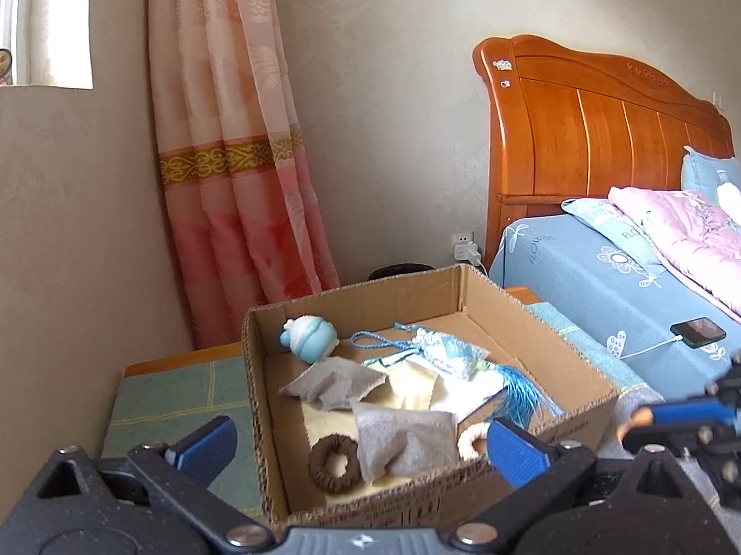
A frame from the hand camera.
The cardboard box at (458, 301) and the light-blue round plush toy at (309, 336): which one is nearer to the camera?
Answer: The light-blue round plush toy sits closer.
Q: distance between the light-blue round plush toy at (309, 336) and the brown hair scrunchie at (329, 445)?
Answer: About 12.1 cm, straight-line.
Hey, how wide's the brown hair scrunchie at (329, 445)?
Answer: Probably around 3.6 cm.
So which is further, the brown hair scrunchie at (329, 445) or the grey fabric pouch at (329, 384)?
Answer: Looks like the grey fabric pouch.
